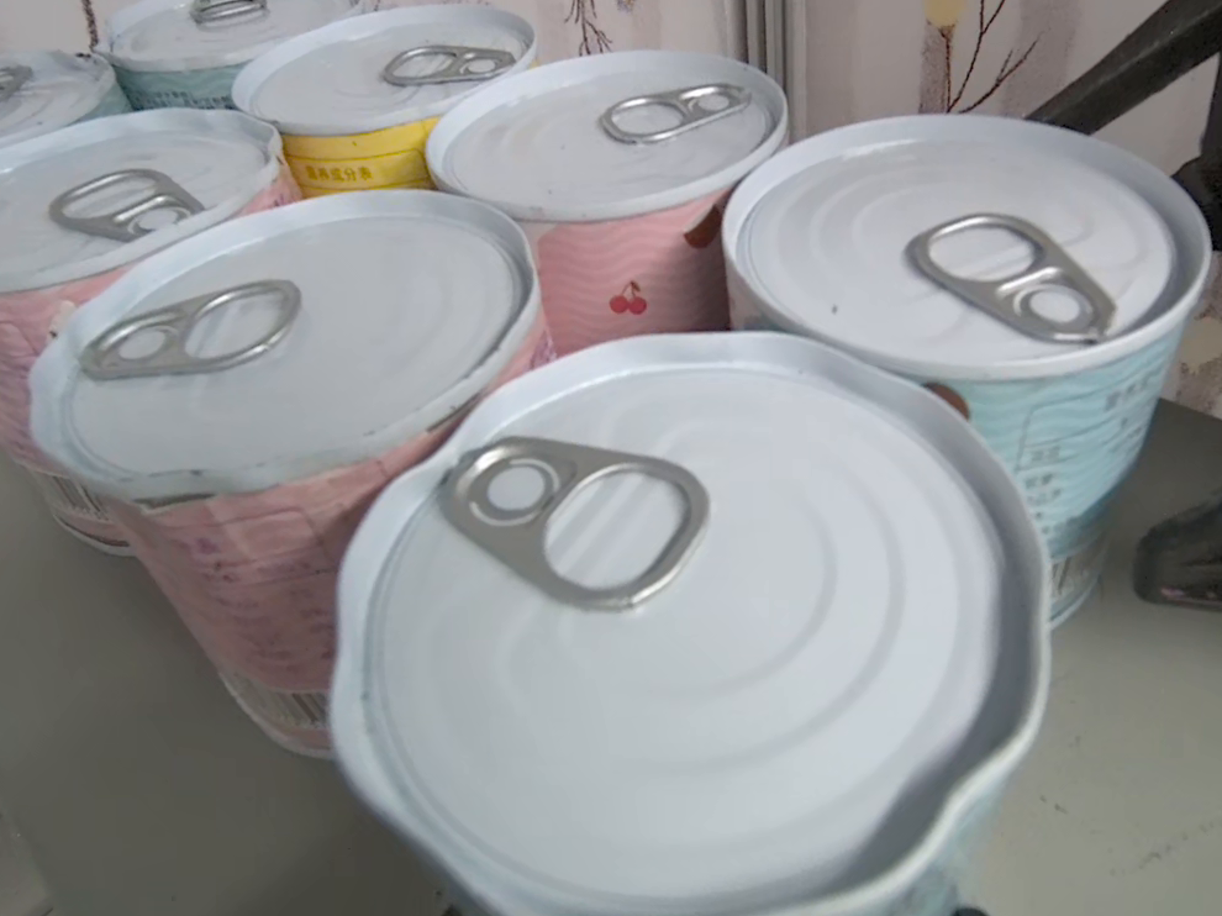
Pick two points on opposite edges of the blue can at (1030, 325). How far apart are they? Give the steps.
True size ≈ 7.6 cm
Edge pixels: (826, 134), (1145, 432)
Size in the image = √((1145 - 826)² + (432 - 134)²) = 437 px
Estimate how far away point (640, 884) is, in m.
0.065
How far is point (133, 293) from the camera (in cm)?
13.6
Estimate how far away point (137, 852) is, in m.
0.134
